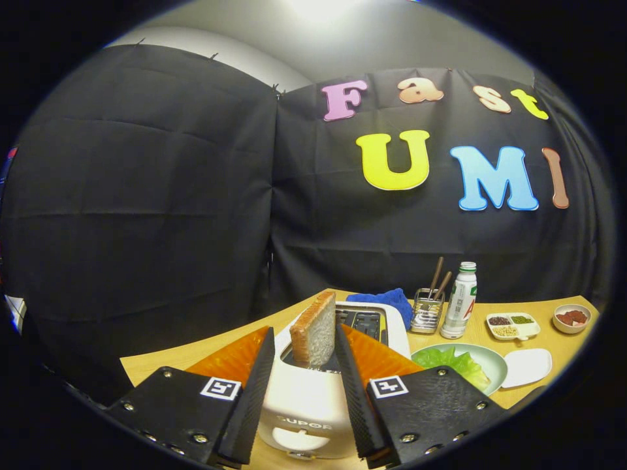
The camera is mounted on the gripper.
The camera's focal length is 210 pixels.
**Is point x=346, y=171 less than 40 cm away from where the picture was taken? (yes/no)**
No.

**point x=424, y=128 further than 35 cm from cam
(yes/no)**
Yes.

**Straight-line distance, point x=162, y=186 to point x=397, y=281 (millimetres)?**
Around 989 mm.

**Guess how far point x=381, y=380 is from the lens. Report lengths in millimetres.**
It's roughly 63 mm from the lens.

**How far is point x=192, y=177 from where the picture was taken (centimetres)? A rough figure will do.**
Around 72 cm.

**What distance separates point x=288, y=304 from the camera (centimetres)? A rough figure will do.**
107 cm.

